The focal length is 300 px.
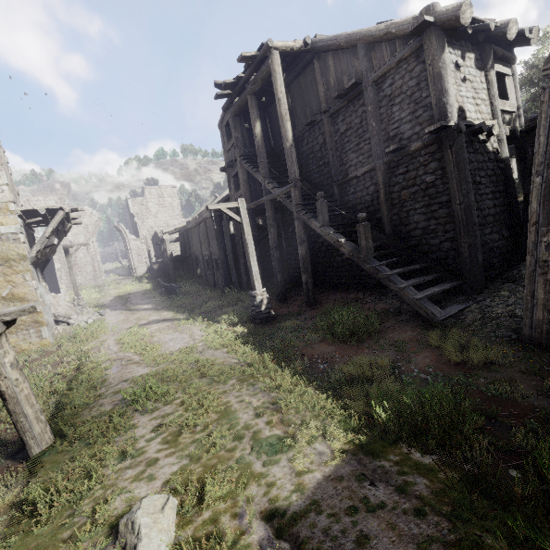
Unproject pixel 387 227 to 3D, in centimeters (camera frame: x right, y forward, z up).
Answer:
(411, 1099, 173)

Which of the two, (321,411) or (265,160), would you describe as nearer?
(321,411)

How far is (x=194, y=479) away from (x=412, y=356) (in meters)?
4.95

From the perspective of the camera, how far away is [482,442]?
357cm

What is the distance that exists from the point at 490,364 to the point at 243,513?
16.5ft

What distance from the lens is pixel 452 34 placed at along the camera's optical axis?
9.14 metres

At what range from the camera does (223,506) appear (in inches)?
131

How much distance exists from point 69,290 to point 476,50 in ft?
122

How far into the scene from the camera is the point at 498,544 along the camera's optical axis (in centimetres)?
247

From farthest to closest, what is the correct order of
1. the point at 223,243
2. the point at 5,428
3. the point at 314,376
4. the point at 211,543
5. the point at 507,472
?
the point at 223,243 > the point at 5,428 > the point at 314,376 > the point at 507,472 > the point at 211,543

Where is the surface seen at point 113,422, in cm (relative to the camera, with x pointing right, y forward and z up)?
(-314, 562, -286)

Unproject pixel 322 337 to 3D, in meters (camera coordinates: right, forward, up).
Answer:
(1.35, 8.50, -1.80)

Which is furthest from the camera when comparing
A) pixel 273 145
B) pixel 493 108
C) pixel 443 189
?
pixel 273 145

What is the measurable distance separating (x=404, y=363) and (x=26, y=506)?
6.50 m

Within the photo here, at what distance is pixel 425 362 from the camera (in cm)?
612

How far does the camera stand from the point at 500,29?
368 inches

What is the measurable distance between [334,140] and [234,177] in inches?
269

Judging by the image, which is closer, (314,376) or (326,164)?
(314,376)

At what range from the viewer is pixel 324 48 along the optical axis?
12220 millimetres

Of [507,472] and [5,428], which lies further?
[5,428]

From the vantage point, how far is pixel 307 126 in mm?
14026

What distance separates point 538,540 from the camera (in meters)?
2.38

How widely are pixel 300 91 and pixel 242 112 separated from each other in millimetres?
3191
